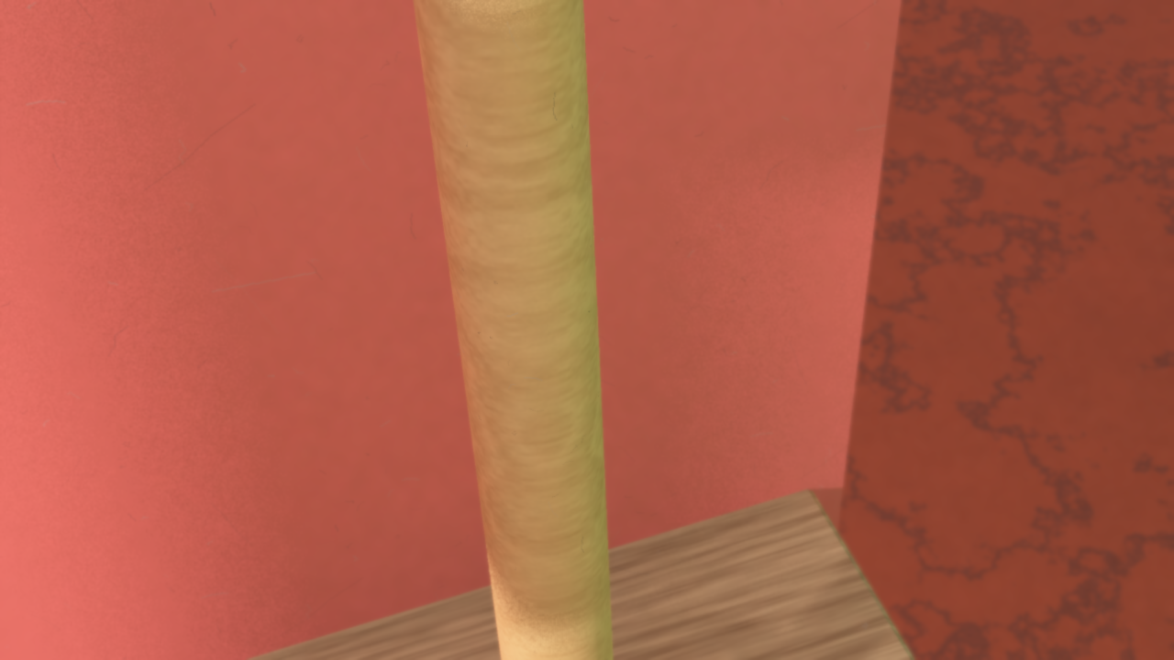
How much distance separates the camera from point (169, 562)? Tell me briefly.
Depth: 38.1 cm.

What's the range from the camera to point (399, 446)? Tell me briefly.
38.2 cm or so.

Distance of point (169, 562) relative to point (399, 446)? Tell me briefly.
roughly 6.4 cm

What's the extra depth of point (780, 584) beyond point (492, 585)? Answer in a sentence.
My estimate is 17.5 cm.

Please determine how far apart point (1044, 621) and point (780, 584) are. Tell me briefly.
About 108.8 cm apart.

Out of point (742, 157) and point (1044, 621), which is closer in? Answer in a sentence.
Point (742, 157) is nearer.

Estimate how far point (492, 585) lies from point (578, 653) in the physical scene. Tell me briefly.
Looks like 1.9 cm.

